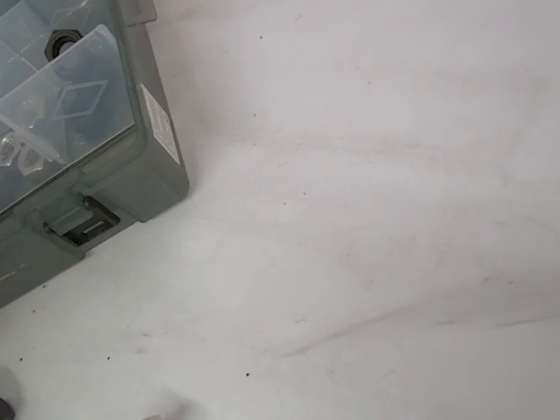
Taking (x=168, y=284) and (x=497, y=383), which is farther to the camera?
(x=168, y=284)

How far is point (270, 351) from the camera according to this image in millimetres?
201

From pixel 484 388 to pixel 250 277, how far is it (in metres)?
0.100

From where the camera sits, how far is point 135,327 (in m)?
0.230

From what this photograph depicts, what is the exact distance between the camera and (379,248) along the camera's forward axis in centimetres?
20.4

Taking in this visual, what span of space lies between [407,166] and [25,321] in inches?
8.26

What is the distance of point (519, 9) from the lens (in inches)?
8.90

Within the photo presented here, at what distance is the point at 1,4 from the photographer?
0.299 metres

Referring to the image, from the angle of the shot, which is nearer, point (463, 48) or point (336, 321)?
point (336, 321)

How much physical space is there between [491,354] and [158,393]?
0.135 m

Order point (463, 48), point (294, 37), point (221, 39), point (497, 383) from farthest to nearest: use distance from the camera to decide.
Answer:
point (221, 39)
point (294, 37)
point (463, 48)
point (497, 383)

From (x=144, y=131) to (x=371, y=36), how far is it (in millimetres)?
116

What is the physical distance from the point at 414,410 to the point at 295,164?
0.370 feet

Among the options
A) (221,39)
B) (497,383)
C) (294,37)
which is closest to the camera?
(497,383)

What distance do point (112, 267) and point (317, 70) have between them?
0.138 metres

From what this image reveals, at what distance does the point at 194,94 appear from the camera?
0.279 metres

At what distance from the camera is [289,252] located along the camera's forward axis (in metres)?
0.217

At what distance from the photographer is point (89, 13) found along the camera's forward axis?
0.292 meters

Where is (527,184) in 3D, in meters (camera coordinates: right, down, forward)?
(0.089, -0.008, 0.193)

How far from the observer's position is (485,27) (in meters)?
0.228

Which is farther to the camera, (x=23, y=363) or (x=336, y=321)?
(x=23, y=363)

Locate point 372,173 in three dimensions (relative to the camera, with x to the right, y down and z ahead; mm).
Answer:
(38, -14, 219)

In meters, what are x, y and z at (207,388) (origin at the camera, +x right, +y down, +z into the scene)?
(-0.032, 0.071, 0.204)
